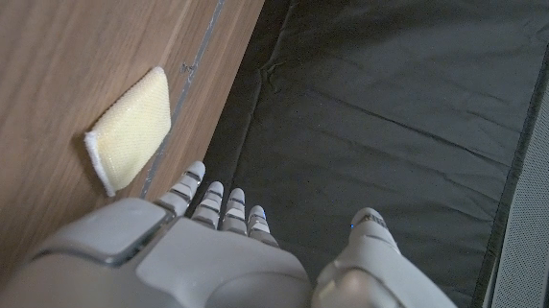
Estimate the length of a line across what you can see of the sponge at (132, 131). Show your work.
True size ≈ 10.2 cm
Edges: (96, 171), (168, 92)
Apparent size = √((168 - 96)² + (171 - 92)²) = 107 px
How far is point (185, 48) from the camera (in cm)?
26.7
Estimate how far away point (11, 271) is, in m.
0.14
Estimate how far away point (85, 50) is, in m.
0.14
